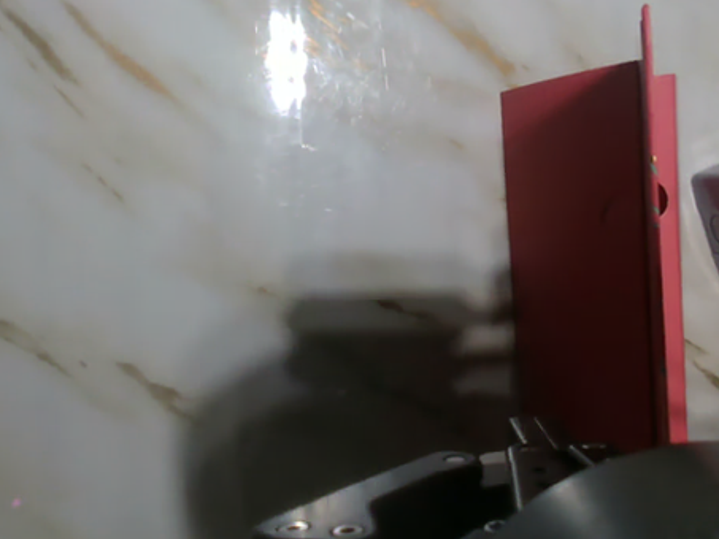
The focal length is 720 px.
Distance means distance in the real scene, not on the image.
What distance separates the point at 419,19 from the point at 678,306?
22.1 cm

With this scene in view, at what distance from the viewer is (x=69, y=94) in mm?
396

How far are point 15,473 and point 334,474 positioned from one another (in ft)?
0.587

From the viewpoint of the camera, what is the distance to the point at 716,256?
0.425 meters

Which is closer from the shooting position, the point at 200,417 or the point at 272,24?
the point at 272,24

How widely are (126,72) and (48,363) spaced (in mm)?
166

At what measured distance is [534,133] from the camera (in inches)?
15.06

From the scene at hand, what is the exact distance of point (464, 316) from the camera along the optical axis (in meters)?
0.425

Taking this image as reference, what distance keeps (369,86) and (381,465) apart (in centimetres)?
22.3

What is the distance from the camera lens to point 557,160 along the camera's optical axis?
36.7cm

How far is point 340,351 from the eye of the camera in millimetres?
423

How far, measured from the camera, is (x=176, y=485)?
429 millimetres

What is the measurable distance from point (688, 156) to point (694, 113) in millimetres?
25

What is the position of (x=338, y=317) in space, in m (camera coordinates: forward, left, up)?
(0.420, 0.012, -0.028)

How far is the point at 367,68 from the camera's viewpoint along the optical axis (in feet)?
1.320

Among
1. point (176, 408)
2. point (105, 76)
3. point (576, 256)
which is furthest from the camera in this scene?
point (176, 408)

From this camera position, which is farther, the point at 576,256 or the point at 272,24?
the point at 272,24

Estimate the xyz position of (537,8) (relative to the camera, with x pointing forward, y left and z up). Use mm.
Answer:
(403, -101, 148)

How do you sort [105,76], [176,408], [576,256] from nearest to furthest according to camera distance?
[576,256] < [105,76] < [176,408]

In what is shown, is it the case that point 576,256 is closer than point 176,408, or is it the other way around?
point 576,256

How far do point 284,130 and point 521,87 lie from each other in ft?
0.436

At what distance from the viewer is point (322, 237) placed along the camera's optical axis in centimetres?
41.3

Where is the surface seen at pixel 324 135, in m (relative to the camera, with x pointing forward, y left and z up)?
(0.406, 0.019, 0.075)
